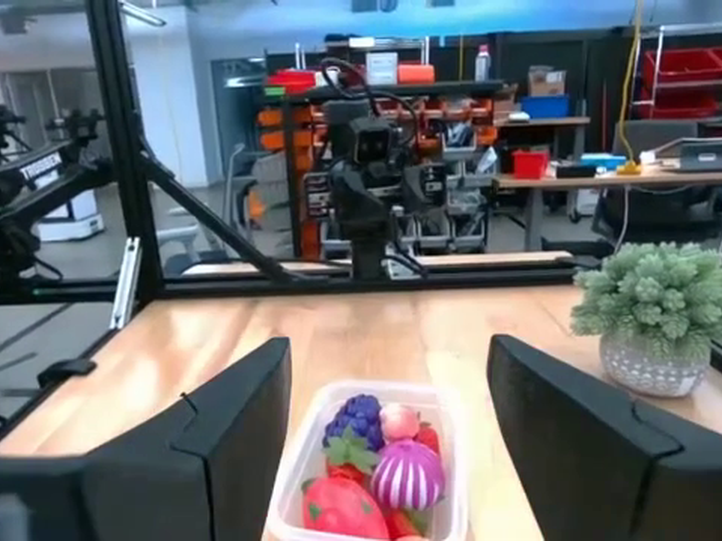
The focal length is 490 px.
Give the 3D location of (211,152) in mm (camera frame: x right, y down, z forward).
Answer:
(-1556, -1223, 4990)

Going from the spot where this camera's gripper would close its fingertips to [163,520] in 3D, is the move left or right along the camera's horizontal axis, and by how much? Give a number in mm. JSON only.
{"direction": "left", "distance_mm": 26}

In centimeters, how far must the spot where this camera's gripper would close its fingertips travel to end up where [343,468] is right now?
25.7

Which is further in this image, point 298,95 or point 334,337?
point 298,95

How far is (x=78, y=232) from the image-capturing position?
13.895 feet

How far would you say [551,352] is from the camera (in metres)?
0.570

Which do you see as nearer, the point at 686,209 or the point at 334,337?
the point at 334,337

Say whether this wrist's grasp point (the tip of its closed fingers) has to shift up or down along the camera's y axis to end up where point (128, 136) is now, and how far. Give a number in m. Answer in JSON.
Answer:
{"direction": "up", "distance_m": 0.215}

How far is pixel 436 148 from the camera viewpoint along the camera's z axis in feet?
7.357

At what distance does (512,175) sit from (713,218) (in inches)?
50.38

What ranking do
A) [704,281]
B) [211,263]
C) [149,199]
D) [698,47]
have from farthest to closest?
[698,47] > [211,263] > [149,199] > [704,281]

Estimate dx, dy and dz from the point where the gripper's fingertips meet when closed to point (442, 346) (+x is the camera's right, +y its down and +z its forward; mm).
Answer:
(92, 73, 487)

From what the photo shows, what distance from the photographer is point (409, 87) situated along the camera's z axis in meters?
2.189

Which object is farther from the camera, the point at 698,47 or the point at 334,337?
the point at 698,47

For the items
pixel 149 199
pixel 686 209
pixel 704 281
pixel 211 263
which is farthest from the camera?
pixel 686 209

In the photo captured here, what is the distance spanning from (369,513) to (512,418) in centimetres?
24.2

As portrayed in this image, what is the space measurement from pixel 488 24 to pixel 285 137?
2.943 m

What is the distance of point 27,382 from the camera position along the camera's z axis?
216.6cm

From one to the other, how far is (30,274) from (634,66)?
196.34 inches

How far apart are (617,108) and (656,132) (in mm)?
2082

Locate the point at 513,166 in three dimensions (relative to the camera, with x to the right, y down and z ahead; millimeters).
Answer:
(725, -499, 2356)

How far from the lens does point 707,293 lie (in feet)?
1.410

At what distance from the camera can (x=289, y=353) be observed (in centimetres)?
10.1

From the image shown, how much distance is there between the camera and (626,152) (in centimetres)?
264.0

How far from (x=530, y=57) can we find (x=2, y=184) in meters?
4.764

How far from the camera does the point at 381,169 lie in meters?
0.594

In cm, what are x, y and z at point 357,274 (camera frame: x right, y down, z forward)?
(-0.7, 0.6, 78.8)
